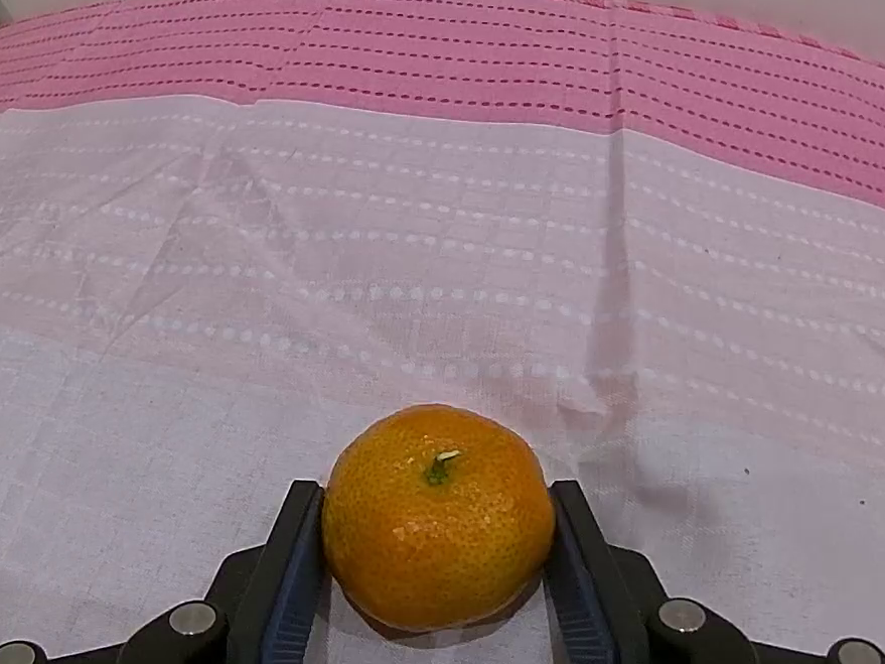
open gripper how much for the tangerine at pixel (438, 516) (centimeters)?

3.9

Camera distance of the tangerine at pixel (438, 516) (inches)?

3.7

